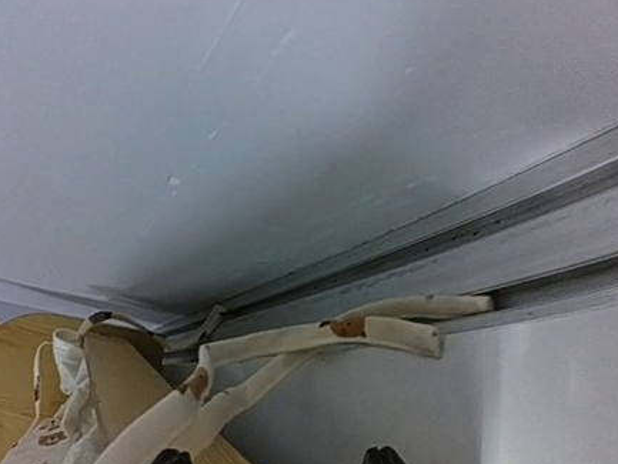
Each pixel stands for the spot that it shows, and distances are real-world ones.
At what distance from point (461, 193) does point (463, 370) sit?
2.83 inches

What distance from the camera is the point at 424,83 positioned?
13.4cm

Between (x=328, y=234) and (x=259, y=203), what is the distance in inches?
1.78

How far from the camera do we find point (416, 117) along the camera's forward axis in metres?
0.150

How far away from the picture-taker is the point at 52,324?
0.494 metres

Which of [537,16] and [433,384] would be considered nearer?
[537,16]

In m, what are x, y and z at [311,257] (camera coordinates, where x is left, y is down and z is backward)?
(-0.002, 0.015, -0.294)

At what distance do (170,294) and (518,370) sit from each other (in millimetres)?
370

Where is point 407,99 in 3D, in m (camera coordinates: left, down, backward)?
(-0.030, -0.040, -0.142)

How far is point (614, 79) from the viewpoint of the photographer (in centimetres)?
11.7

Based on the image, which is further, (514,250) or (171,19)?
(514,250)

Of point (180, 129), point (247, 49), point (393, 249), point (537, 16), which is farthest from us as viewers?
point (393, 249)

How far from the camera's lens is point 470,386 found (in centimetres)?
15.6

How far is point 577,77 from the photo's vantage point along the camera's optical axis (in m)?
0.120

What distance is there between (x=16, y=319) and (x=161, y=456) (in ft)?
1.607

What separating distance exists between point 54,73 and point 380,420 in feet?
0.593

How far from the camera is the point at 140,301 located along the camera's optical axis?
50.7 cm

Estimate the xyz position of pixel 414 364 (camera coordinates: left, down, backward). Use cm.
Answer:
(-4.1, 5.2, -18.4)

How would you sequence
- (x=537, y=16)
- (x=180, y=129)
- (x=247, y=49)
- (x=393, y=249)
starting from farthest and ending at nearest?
(x=393, y=249)
(x=180, y=129)
(x=247, y=49)
(x=537, y=16)

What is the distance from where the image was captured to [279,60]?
5.16 inches

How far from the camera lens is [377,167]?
18.3 cm

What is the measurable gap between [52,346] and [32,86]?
41.6 cm
